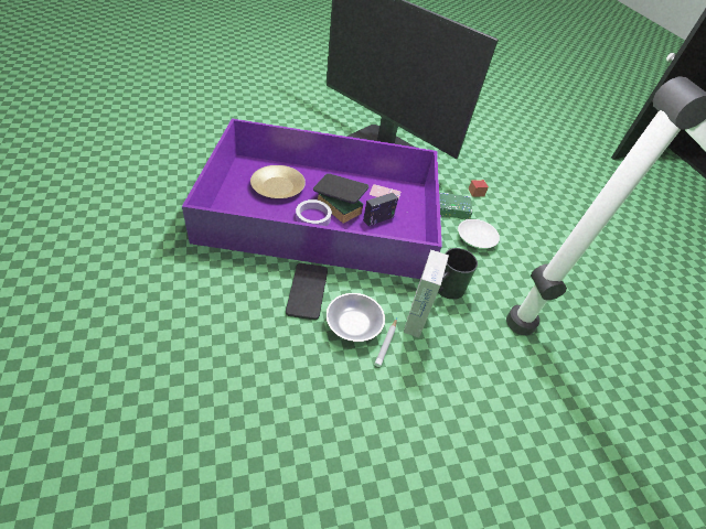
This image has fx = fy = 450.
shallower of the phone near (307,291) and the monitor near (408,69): the phone
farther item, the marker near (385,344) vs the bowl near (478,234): the bowl
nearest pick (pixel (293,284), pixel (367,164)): pixel (293,284)
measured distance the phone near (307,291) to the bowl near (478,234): 524 millimeters
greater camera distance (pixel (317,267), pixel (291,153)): pixel (291,153)
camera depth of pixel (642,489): 824 millimeters
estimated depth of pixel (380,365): 925 millimeters
